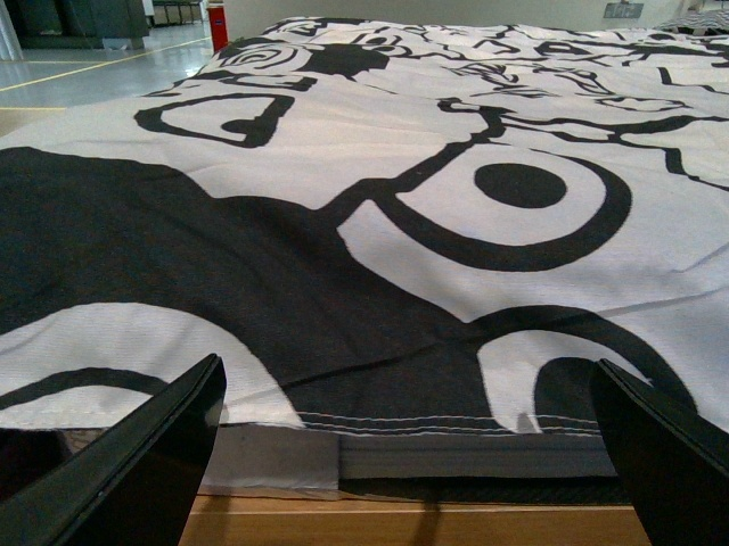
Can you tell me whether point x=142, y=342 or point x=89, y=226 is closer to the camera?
point x=142, y=342
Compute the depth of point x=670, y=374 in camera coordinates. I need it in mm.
144mm
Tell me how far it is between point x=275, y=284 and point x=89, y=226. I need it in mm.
74mm
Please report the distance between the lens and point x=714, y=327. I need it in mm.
146mm
